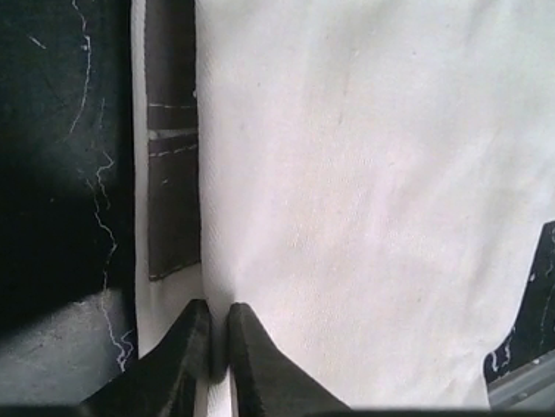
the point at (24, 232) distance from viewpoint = 5.4 in
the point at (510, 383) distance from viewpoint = 12.2 in
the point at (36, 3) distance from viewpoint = 5.0 in
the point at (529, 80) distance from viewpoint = 7.8 in
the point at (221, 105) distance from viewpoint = 5.4 in
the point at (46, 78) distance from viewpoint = 5.2 in
